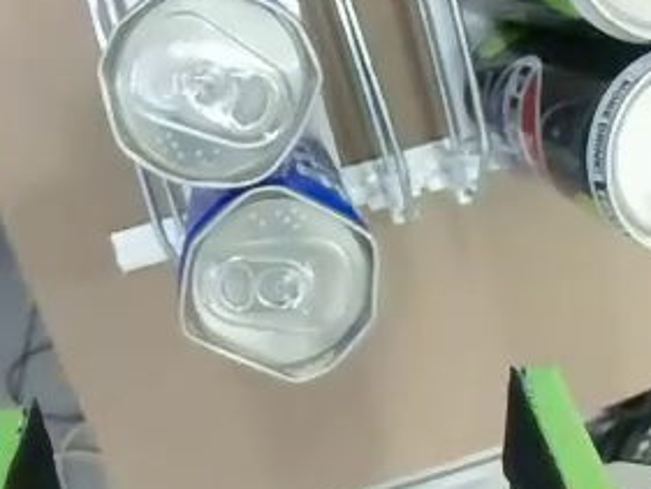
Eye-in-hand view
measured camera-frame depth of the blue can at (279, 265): 20.5 centimetres.
